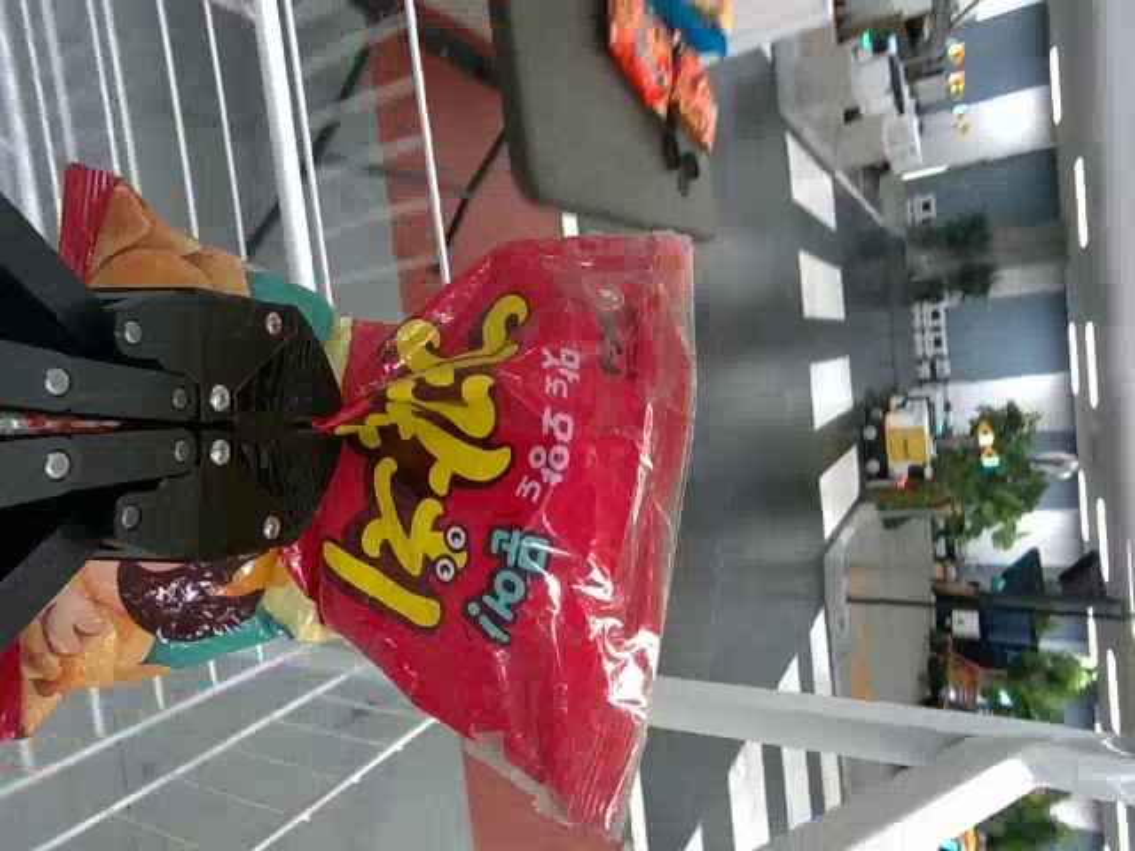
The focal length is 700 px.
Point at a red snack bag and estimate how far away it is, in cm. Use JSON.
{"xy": [486, 548], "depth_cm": 16.5}
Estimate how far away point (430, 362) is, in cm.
19.0
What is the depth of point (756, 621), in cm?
400.0
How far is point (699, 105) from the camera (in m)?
1.298
